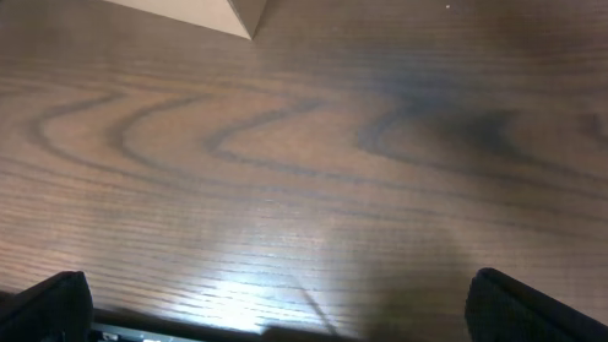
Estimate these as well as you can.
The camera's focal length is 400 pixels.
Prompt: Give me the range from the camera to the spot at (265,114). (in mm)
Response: 351mm.

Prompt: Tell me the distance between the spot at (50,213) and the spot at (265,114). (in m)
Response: 0.228m.

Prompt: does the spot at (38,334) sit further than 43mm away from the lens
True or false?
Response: True.

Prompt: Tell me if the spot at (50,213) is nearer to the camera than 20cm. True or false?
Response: False.

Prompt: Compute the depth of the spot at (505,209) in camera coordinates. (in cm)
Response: 31.4cm.

